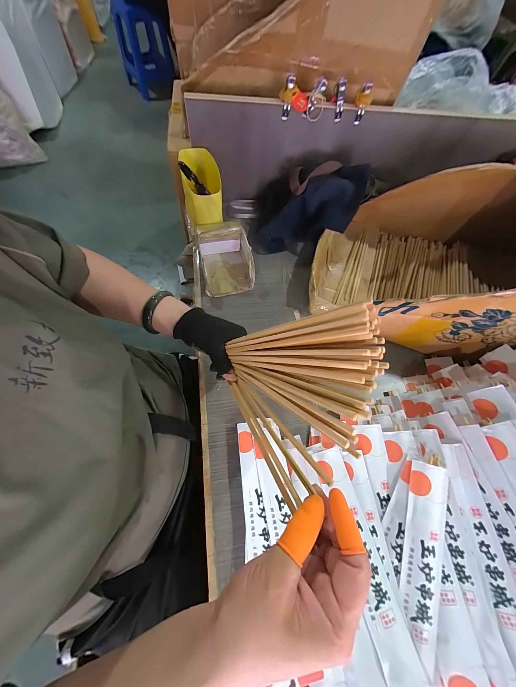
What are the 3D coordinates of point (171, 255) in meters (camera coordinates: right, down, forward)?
(-0.481, -0.492, 1.273)

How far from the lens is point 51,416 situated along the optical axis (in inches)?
7.67

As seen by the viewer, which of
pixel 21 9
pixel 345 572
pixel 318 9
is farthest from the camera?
pixel 21 9

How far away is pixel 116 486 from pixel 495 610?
47.0 centimetres

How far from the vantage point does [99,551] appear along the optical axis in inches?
8.51

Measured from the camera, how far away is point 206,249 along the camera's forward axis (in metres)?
0.501

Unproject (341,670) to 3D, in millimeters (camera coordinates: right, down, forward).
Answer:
(96, 378, 264)

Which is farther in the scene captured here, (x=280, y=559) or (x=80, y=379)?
(x=80, y=379)

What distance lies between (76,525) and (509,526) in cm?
48.4

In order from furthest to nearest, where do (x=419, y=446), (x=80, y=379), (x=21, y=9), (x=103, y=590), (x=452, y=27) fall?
(x=452, y=27), (x=21, y=9), (x=419, y=446), (x=103, y=590), (x=80, y=379)

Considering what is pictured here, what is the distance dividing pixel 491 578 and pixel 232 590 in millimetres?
355

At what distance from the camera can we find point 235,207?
0.603 meters

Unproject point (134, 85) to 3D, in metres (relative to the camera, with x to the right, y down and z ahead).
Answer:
(-0.863, -1.813, 1.605)

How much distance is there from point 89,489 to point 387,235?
2.433 ft

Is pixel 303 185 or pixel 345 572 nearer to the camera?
pixel 345 572

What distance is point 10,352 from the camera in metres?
0.179

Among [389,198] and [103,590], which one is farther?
[389,198]

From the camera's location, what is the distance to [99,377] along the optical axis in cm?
23.0

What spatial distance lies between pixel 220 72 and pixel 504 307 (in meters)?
0.675

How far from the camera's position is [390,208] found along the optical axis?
546 mm

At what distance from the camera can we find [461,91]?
2.377 feet

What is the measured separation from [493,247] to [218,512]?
78.0 centimetres

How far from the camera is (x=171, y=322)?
34.3 centimetres
